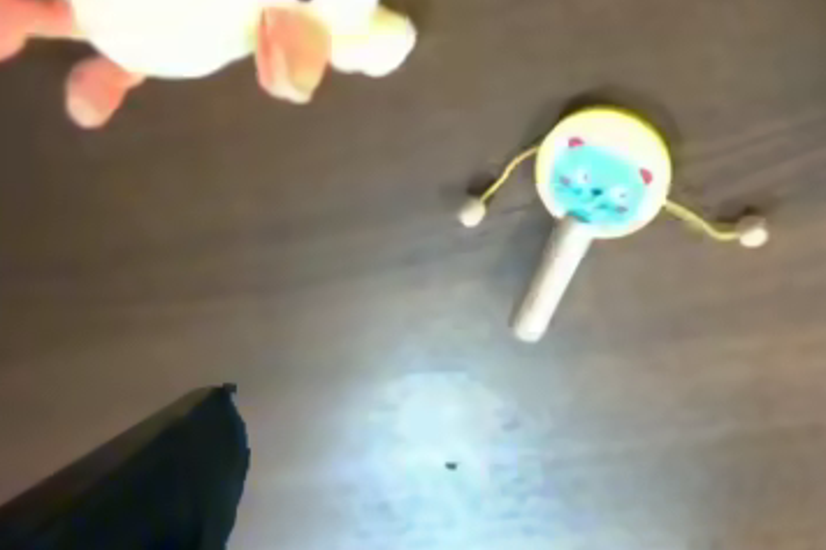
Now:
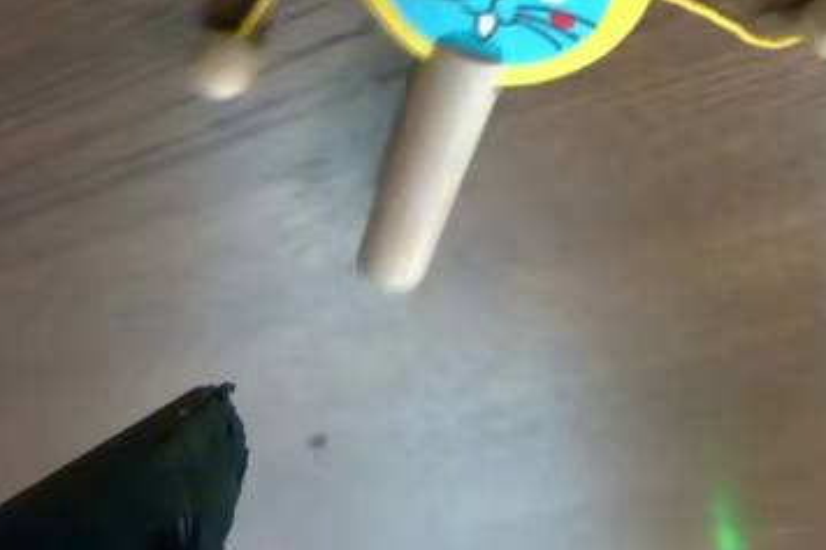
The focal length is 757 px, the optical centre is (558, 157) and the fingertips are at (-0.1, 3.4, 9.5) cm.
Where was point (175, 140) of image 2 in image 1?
[435, 246]
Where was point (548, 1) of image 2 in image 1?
[616, 200]
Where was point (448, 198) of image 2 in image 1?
[560, 291]
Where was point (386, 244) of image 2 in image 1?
[523, 313]
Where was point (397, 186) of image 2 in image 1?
[535, 282]
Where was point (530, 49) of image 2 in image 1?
[606, 221]
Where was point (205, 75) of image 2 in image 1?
[461, 214]
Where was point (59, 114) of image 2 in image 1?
[388, 225]
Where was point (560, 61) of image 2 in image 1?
[619, 228]
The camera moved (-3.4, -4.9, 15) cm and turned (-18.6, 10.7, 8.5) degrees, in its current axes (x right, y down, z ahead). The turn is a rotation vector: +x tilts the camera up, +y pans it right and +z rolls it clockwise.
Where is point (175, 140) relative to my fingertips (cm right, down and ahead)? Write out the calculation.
Match in image 1: (435, 246)
Lens distortion: small
With the camera's turn undone = (435, 246) rotated by (18.6, -10.7, -8.5) degrees = (277, 26)
Parallax in y = 26 − 140 = -114 px
Pixels from centre = 26 − 157 = -131 px
Depth = (focal length × move down − pixels from centre × move ahead) ÷ parallax = (757 × (-4.9) − (-131) × 15) ÷ (-114) = (-3709.3 − (-1965)) ÷ (-114) = -1744.3 ÷ (-114) = 15.3 cm
Right of the camera = (x − centre x) × depth ÷ focal length = (175 − 558) × 15.3 ÷ 757 = -7.7 cm
Down from the camera = (y − centre y) × depth ÷ focal length = (140 − 157) × 15.3 ÷ 757 = -0.3 cm
Offset = (right, down, depth) − fingertips = (-7.7, -0.3, 15.3) − (-0.1, 3.4, 9.5) = (-7.6, -3.7, 5.8) cm
If I closed now, would that point be between the fingertips? no
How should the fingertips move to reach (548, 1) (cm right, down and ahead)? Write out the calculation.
Match in image 1: (616, 200)
Lens distortion: small
With the camera's turn undone = (616, 200) rotated by (18.6, -10.7, -8.5) degrees = (460, -50)
Parallax in x = 460 − 548 = -88 px
Pixels from centre = 460 − 558 = -98 px
Depth = (focal length × move right − pixels from centre × move ahead) ÷ parallax = (757 × (-3.4) − (-98) × 15) ÷ (-88) = (-2573.8 − (-1470)) ÷ (-88) = -1103.8 ÷ (-88) = 12.5 cm
Right of the camera = (x − centre x) × depth ÷ focal length = (548 − 558) × 12.5 ÷ 757 = -0.2 cm
Down from the camera = (y − centre y) × depth ÷ focal length = (1 − 157) × 12.5 ÷ 757 = -2.6 cm
Offset = (right, down, depth) − fingertips = (-0.2, -2.6, 12.5) − (-0.1, 3.4, 9.5) = (-0.1, -6.0, 3.0) cm
If I closed now, would that point be between the fingertips? no
